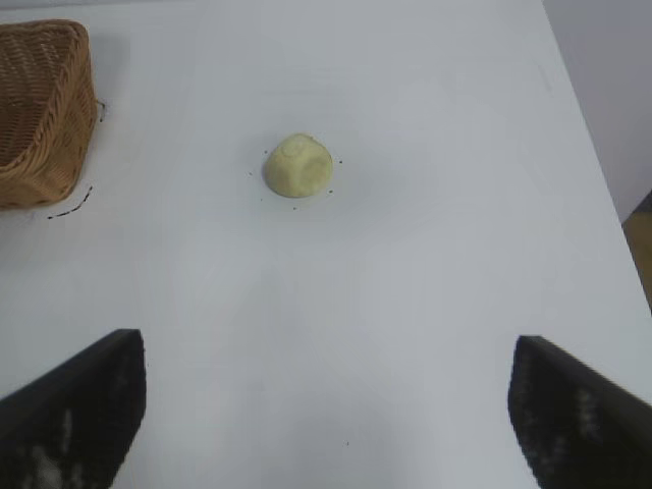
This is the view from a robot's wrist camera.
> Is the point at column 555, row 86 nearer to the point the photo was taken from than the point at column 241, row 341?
No
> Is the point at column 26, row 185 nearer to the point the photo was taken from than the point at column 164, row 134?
Yes
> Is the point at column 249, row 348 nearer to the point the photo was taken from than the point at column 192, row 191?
Yes
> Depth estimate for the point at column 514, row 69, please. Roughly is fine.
About 56 cm
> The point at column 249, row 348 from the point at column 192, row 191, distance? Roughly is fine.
About 17 cm
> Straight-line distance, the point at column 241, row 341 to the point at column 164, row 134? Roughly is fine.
About 24 cm
